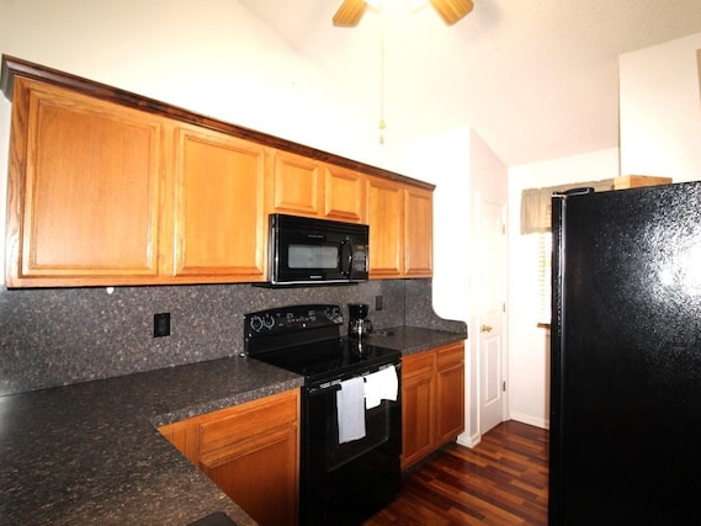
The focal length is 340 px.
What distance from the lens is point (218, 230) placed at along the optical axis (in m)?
1.78

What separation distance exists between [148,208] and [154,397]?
0.82 metres

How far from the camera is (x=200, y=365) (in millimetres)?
1918

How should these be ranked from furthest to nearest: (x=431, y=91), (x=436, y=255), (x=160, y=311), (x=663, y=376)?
(x=436, y=255)
(x=431, y=91)
(x=160, y=311)
(x=663, y=376)

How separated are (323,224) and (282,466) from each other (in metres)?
1.34

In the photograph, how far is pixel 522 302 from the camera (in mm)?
3421

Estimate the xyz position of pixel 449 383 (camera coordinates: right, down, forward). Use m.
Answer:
(0.79, 0.97, 2.73)

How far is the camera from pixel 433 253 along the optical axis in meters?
3.14

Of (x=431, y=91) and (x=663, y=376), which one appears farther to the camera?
(x=431, y=91)

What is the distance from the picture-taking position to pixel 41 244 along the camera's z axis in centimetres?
133

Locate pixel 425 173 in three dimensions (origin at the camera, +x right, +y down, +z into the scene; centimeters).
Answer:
(71, -85, 322)

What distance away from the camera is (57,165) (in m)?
1.36

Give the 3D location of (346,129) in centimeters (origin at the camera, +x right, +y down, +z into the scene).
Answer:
(-3, -111, 286)

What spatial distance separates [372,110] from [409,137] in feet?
1.63

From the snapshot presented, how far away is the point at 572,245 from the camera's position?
1.05m

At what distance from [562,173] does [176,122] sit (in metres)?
3.28

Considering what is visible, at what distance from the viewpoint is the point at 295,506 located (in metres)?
1.70

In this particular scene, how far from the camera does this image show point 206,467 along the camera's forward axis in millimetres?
1426

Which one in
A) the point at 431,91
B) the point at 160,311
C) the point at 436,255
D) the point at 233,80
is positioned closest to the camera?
the point at 160,311

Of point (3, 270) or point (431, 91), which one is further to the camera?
point (431, 91)

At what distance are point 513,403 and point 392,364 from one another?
80.6 inches

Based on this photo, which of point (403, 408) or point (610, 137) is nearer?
point (403, 408)

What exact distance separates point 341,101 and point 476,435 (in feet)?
10.0
